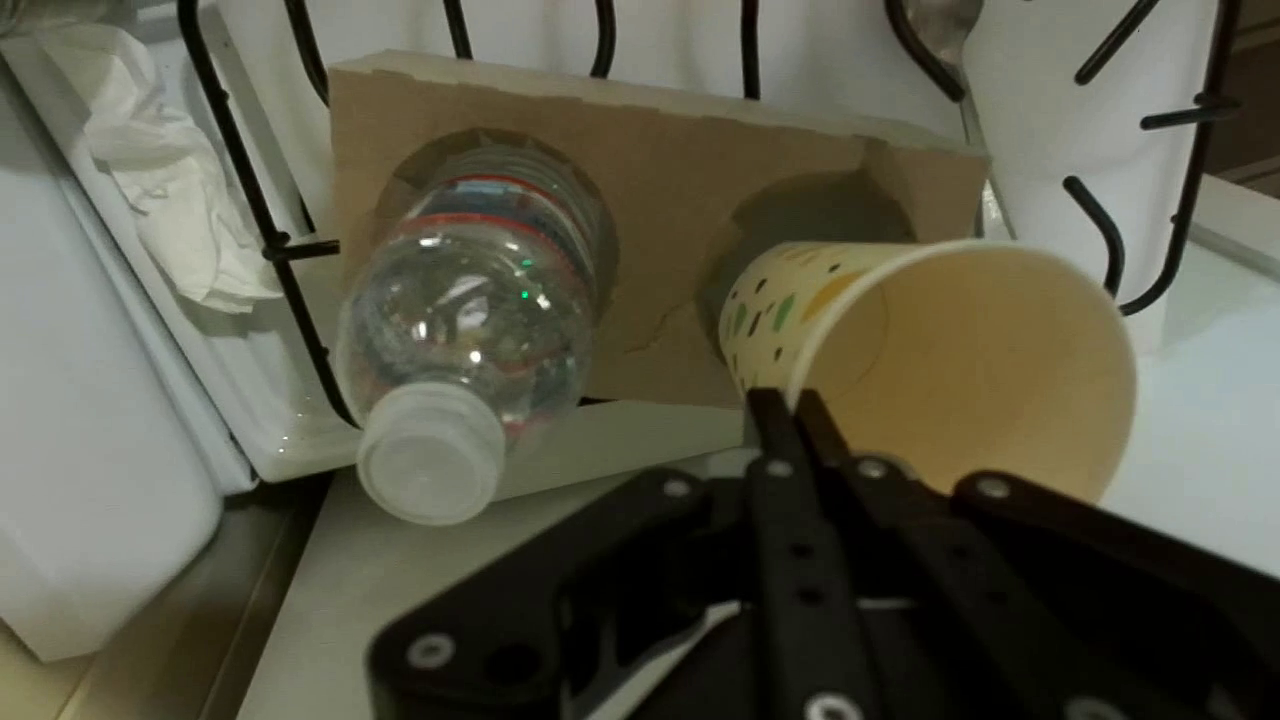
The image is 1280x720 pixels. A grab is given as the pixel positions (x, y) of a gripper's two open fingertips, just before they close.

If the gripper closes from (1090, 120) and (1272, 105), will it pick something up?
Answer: Yes

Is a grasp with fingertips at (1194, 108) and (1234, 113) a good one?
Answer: No

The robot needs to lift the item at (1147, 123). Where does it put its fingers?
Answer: [[1170, 142], [1193, 80]]

